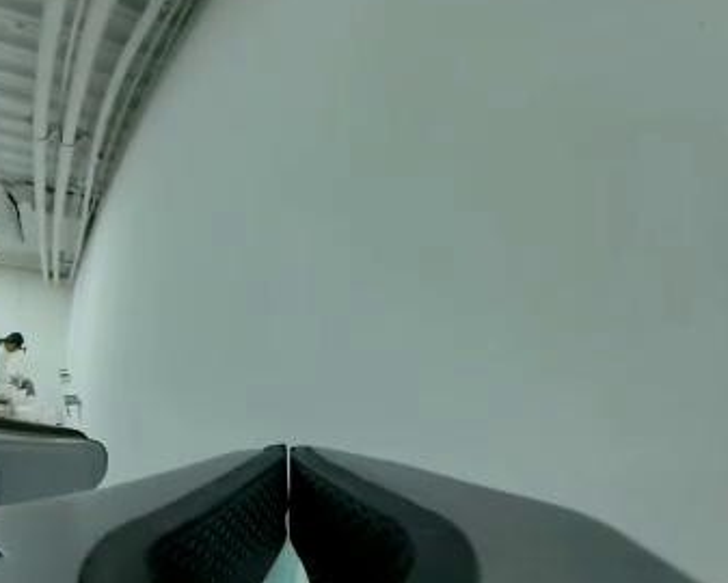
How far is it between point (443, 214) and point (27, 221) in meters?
4.218

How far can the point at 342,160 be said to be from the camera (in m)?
0.284

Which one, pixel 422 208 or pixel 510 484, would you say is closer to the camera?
pixel 510 484

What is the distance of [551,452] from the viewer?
15.4 cm

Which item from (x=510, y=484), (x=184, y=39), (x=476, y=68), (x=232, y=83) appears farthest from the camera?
(x=184, y=39)

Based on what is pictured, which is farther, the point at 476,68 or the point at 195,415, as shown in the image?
the point at 195,415

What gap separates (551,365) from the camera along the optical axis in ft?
0.534

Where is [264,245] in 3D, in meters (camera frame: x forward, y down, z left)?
(0.348, -0.052, 0.109)

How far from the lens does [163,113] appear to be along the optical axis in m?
0.901

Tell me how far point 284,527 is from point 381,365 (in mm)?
141

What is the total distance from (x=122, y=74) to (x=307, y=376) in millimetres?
1568

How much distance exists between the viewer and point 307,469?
0.089m

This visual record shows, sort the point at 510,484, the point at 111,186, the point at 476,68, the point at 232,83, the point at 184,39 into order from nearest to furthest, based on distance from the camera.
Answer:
the point at 510,484
the point at 476,68
the point at 232,83
the point at 184,39
the point at 111,186

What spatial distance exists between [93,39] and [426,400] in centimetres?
162.9

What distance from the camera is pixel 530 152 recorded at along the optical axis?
0.182 metres

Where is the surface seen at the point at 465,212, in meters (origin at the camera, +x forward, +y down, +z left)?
(0.205, -0.049, -0.065)

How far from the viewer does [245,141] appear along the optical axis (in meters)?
0.422

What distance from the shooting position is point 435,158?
0.734 ft

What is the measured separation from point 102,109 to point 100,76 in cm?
46.0

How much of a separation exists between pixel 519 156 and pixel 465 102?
6.1 cm

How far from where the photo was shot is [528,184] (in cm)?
18.2

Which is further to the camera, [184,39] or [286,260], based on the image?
[184,39]

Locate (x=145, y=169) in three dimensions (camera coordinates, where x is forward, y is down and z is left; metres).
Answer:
(0.914, -0.429, 0.735)
